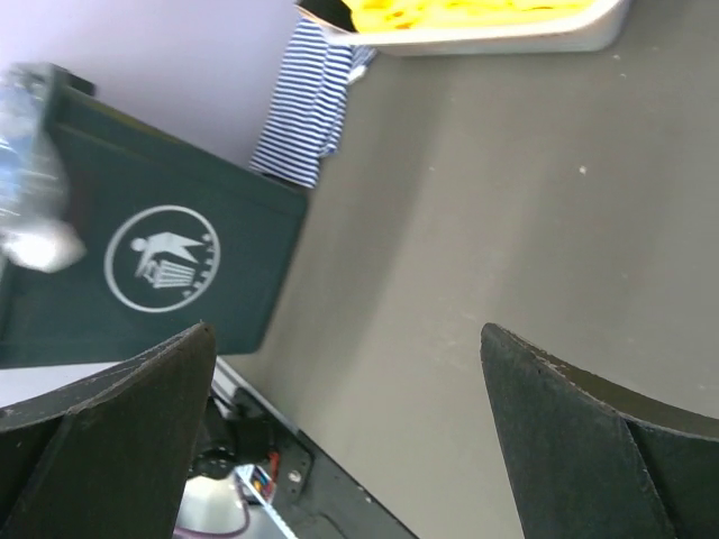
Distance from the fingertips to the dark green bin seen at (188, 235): 0.424 meters.
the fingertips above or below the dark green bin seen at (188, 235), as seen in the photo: Below.
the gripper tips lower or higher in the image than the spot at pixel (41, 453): Higher.
